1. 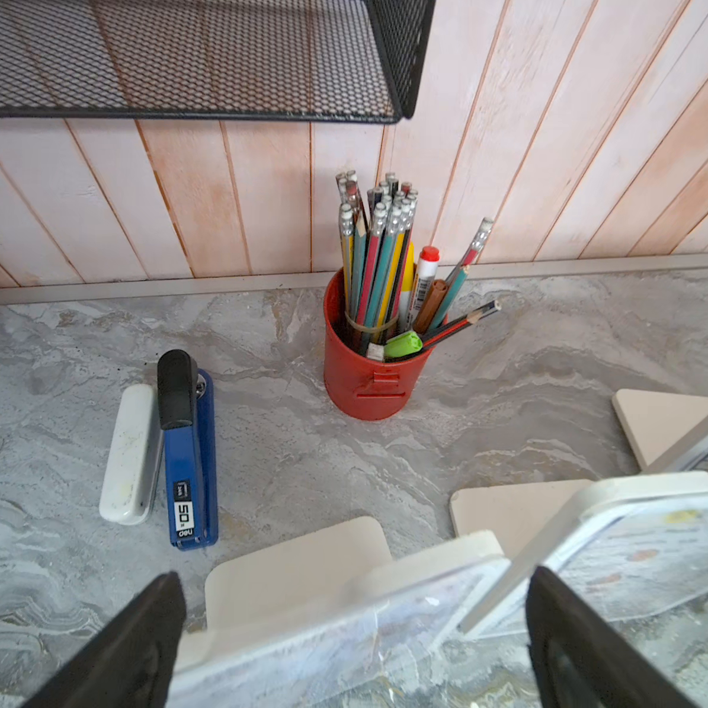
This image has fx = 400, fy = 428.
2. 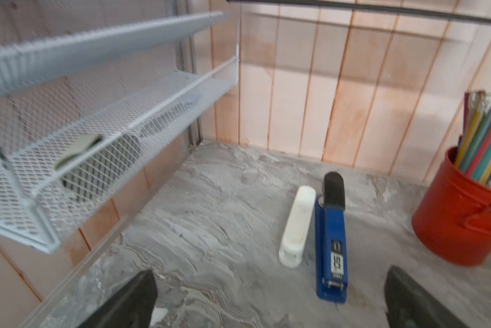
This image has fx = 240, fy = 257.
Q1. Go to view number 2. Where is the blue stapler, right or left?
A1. Right

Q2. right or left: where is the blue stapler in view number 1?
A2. Left

